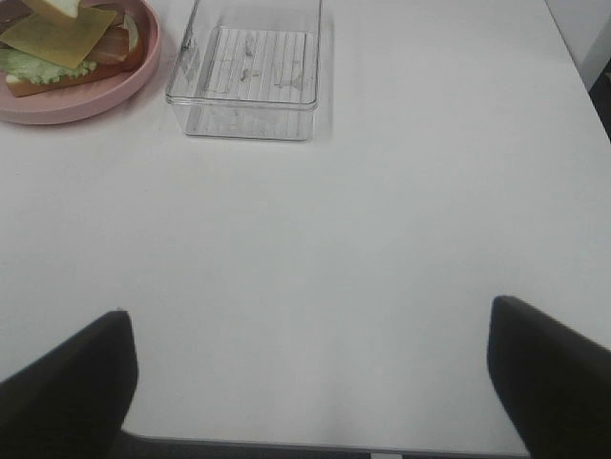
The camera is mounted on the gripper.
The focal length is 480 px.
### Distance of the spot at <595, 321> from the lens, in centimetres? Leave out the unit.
35.0

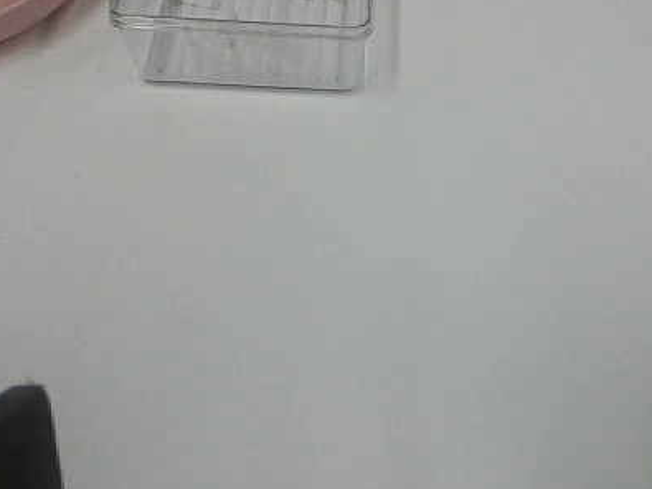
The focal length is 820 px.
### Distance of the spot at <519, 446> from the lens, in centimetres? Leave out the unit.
33.7

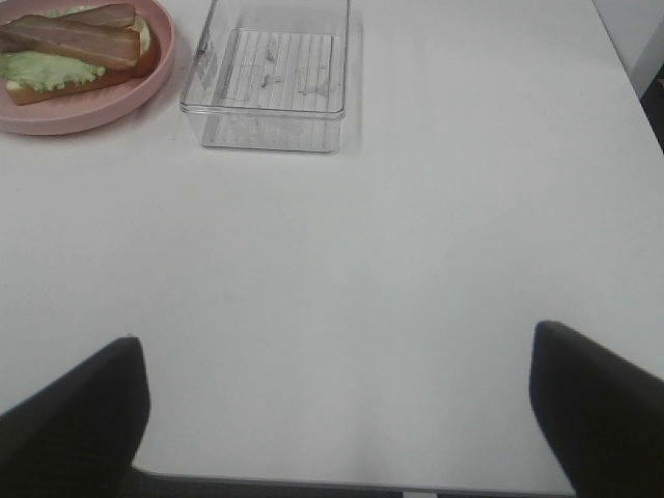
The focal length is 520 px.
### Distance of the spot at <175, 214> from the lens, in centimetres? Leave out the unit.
40.7

